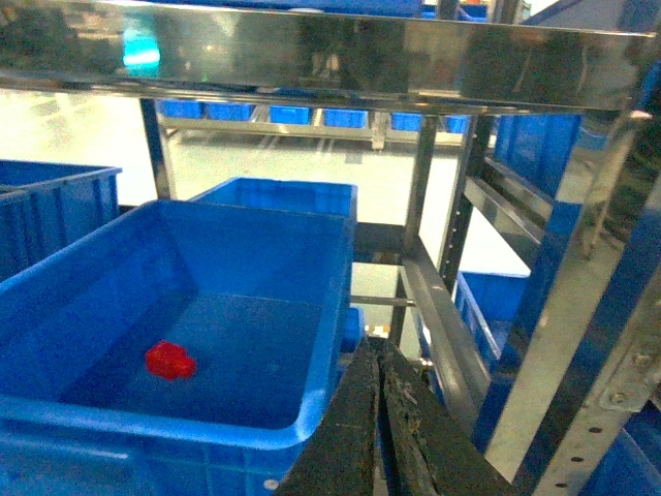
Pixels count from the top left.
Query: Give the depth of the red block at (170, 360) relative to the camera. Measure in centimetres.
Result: 52
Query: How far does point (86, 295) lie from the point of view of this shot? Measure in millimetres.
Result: 508
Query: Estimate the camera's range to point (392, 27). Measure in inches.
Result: 9
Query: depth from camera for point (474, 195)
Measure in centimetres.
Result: 90
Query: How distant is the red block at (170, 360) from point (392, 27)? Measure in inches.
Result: 18
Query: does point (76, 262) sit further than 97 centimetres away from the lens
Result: no
